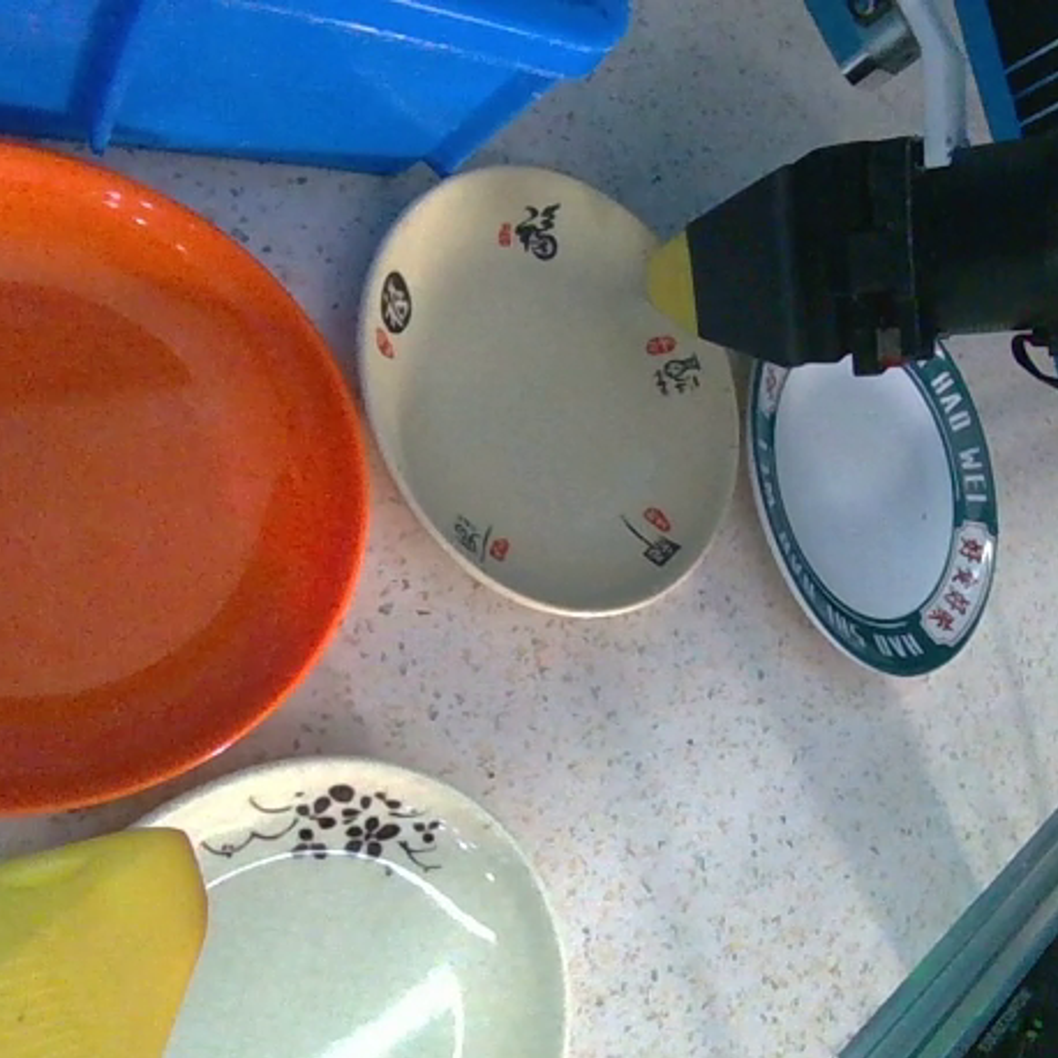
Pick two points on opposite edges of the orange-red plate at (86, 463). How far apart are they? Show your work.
True span ≈ 14.5 cm
Opposite edges: (124, 181), (124, 793)
Span in pixels = 793 - 181 = 612 px
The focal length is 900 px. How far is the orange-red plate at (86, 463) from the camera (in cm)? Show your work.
Depth = focal length · true span / span in pixels = 900 · 14.5 / 612 = 21.3 cm
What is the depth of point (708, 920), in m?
0.324
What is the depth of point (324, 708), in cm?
24.9
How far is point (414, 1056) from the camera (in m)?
0.250
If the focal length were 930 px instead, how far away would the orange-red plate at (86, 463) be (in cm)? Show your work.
Depth = focal length · true span / span in pixels = 930 · 14.5 / 612 = 22.0 cm
